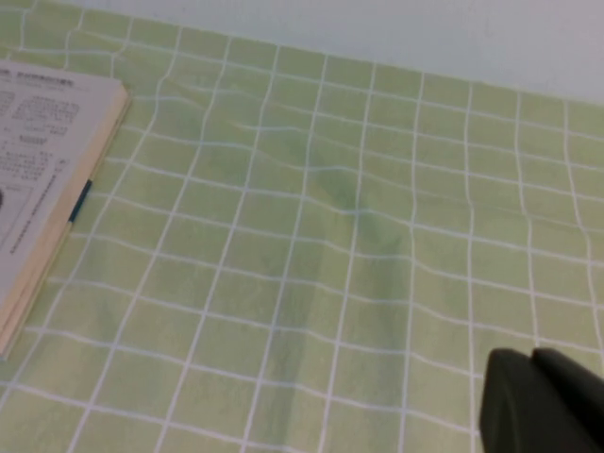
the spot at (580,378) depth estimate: 0.101 m
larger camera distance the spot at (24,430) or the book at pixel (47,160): The book at pixel (47,160)
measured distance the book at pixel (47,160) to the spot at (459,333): 0.330 m
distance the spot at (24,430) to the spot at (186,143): 0.249 m
